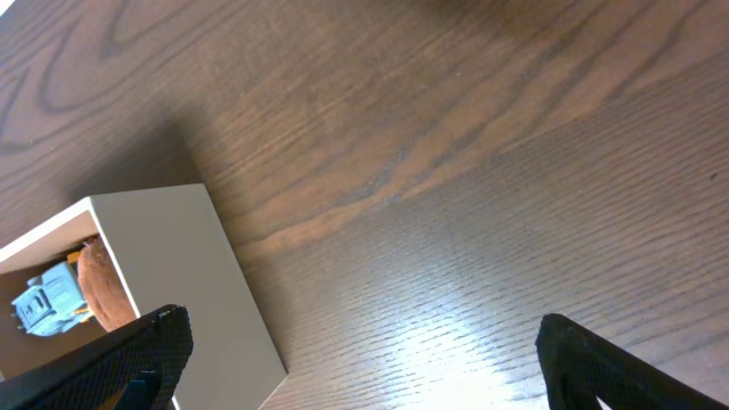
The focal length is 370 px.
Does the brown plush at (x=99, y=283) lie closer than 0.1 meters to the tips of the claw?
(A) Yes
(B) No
(B) No
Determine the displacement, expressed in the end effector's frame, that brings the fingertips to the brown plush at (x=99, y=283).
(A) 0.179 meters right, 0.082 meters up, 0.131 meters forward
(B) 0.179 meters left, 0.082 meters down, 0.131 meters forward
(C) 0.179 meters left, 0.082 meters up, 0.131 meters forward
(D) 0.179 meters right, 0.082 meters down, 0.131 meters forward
(B) 0.179 meters left, 0.082 meters down, 0.131 meters forward
